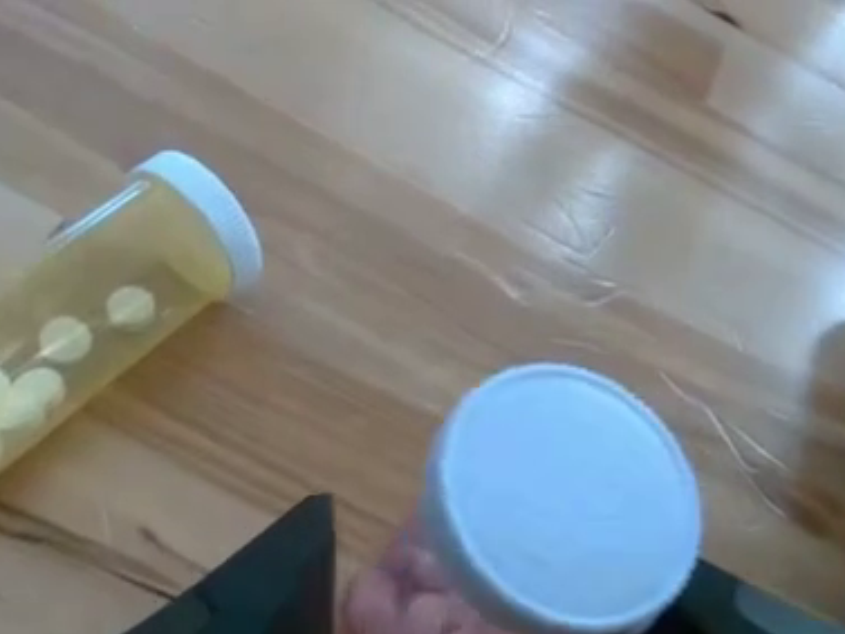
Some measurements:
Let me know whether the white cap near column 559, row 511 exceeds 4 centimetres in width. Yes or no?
no
